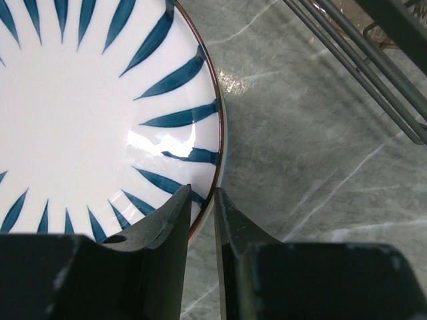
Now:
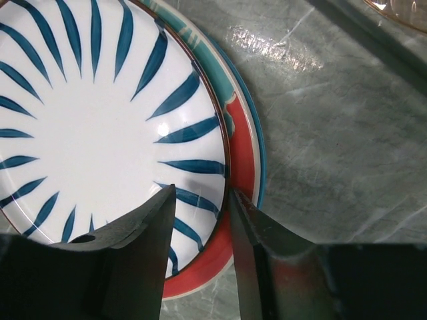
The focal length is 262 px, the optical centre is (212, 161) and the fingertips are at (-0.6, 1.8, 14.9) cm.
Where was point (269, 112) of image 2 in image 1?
[227, 95]
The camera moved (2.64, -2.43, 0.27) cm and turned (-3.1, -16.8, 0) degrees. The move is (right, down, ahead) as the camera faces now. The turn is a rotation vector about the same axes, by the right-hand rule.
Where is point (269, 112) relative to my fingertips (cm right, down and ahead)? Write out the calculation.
Same point in image 1: (227, 95)
Lens distortion: small
With the camera's turn undone = (227, 95) rotated by (3.1, 16.8, 0) degrees = (309, 75)
Shift in x = 309 − 269 = 40 px
Pixels from centre = 309 − 212 = 97 px
Depth = (focal length × move right − pixels from centre × move ahead) / shift = (262 × 2.64 − 97 × 0.27) / 40 = (691.68 − 26.19) / 40 = 665.49 / 40 = 16.6 cm
Right of the camera = (x − centre x) × depth / focal length = (269 − 212) × 16.6 / 262 = 3.6 cm
Down from the camera = (y − centre y) × depth / focal length = (112 − 161) × 16.6 / 262 = -3.1 cm
Offset = (right, down, depth) − fingertips = (3.6, -3.1, 16.6) − (-0.6, 1.8, 14.9) = (4.2, -4.9, 1.7) cm
Would the fingertips close on that exact spot? no
